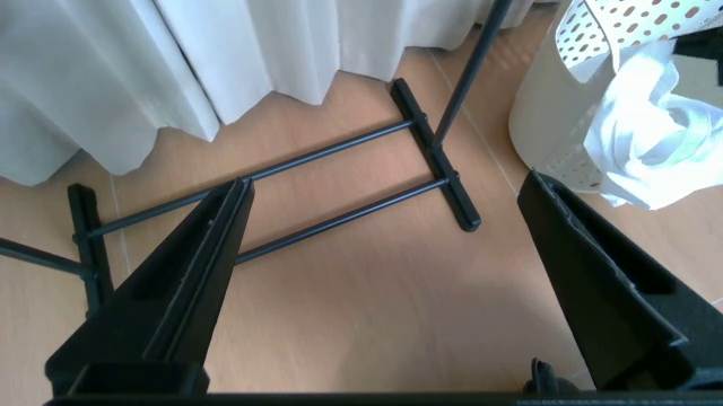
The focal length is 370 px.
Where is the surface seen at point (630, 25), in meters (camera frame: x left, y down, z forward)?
(-0.582, -0.374, 0.774)

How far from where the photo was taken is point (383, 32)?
771mm

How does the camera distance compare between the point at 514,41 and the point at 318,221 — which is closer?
the point at 318,221

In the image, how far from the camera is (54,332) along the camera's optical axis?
68.8cm

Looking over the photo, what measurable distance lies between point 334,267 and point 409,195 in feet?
0.72

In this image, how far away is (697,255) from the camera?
78.4 centimetres

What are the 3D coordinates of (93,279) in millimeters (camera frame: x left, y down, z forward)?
(497, 147, 693)

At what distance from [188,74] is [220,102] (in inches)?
4.11

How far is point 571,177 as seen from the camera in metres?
0.73

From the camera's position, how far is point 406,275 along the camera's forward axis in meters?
0.75

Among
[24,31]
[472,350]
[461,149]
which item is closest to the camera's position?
[24,31]

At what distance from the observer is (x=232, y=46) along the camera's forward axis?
675mm

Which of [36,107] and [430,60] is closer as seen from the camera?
[36,107]

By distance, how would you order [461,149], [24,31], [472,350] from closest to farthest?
[24,31] → [472,350] → [461,149]

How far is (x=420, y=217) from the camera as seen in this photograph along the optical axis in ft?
2.61

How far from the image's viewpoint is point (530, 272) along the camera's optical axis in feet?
2.49

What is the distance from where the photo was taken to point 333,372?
67.6 cm

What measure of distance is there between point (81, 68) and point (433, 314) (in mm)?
740

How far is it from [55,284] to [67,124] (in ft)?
1.08

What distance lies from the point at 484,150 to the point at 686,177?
1.331 ft

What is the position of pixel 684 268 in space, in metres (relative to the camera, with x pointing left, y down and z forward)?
(-0.693, 0.143, 0.770)

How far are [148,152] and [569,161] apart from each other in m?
0.87
